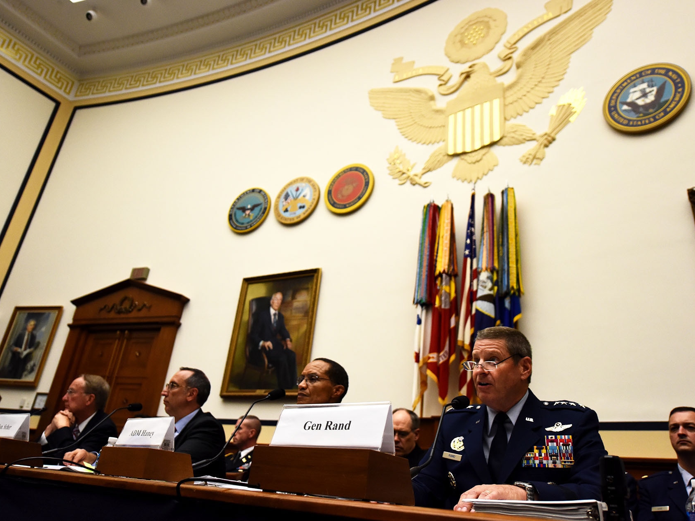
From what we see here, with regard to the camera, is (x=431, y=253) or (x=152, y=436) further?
(x=431, y=253)

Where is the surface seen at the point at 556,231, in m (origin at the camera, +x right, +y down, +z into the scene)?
(1.73, -0.24, 4.47)

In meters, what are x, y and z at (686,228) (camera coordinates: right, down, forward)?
(2.41, -0.23, 3.84)

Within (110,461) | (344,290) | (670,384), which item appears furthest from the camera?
(344,290)

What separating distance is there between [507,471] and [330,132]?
509cm

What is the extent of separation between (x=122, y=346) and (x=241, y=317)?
1730mm

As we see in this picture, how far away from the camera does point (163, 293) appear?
643 centimetres

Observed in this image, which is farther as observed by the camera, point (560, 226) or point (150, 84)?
point (150, 84)

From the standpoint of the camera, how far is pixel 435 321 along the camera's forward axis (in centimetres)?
457

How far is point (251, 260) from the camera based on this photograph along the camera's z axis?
613 centimetres

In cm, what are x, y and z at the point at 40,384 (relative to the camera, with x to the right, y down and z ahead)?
(-375, 152, 666)

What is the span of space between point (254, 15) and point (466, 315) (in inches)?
221

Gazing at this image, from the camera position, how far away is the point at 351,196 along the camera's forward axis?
5.79m

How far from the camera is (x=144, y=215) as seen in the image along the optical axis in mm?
7293

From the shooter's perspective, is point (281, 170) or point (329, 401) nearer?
point (329, 401)

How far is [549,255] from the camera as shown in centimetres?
442

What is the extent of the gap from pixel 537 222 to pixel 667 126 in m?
1.20

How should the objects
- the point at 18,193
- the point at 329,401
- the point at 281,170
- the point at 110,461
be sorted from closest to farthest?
the point at 110,461
the point at 329,401
the point at 281,170
the point at 18,193

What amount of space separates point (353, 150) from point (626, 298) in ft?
10.8

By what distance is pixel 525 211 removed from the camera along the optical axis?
469 centimetres

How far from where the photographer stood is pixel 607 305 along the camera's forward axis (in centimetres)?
398

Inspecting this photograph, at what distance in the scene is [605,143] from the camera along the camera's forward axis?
14.7 feet

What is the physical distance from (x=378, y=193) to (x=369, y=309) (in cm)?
127
